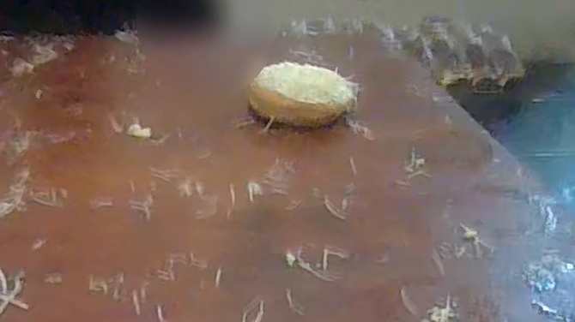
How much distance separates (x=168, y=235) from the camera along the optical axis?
0.398 meters

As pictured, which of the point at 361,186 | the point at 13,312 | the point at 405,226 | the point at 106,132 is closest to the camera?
the point at 13,312

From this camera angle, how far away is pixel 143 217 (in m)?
0.416

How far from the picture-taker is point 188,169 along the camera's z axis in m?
0.472

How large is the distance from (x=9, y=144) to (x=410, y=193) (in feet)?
1.064

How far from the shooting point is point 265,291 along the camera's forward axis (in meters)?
0.356

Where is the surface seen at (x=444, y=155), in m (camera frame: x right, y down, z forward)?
(0.137, -0.005, 0.526)

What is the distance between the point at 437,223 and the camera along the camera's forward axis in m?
0.428

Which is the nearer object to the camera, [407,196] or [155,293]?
[155,293]

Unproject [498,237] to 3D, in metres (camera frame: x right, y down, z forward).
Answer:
(0.147, 0.054, 0.421)

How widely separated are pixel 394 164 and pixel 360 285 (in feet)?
0.523

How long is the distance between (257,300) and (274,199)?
0.360ft

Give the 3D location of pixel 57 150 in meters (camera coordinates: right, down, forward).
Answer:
(-0.186, -0.009, 0.489)

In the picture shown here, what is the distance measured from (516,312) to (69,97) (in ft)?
1.457

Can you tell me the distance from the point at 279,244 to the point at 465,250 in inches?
4.93

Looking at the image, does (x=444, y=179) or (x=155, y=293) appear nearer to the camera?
(x=155, y=293)

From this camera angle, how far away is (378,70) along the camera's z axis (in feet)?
2.291

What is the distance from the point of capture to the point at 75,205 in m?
0.424

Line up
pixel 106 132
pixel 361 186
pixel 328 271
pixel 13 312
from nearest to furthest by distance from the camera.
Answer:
pixel 13 312 < pixel 328 271 < pixel 361 186 < pixel 106 132

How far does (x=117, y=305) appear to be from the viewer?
337mm

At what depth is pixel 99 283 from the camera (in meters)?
0.352

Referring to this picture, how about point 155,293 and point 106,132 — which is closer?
point 155,293

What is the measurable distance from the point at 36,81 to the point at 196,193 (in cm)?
28.0
